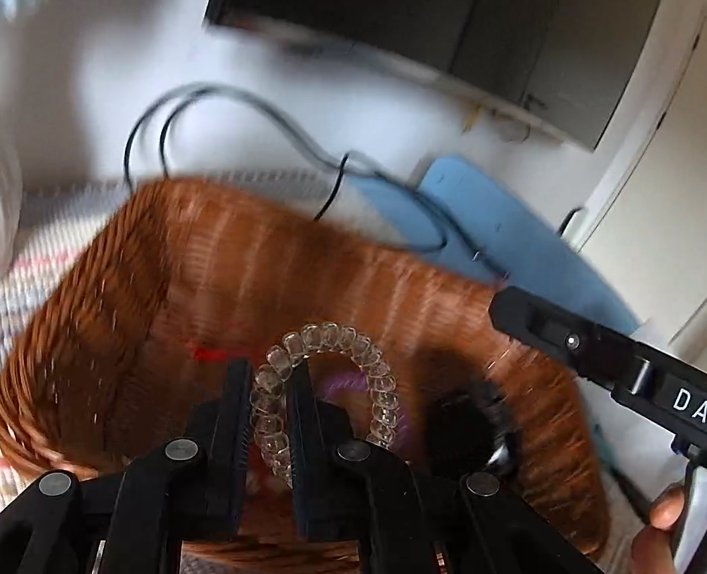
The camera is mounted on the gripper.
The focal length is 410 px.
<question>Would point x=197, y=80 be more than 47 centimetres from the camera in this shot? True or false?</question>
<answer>false</answer>
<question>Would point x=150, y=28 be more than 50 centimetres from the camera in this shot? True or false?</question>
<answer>false</answer>
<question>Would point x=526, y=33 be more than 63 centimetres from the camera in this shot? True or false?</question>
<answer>false</answer>
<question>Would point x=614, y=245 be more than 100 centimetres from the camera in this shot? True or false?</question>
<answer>true</answer>
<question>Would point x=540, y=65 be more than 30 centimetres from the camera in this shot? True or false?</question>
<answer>true</answer>
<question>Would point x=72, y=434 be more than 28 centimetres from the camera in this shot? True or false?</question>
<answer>false</answer>
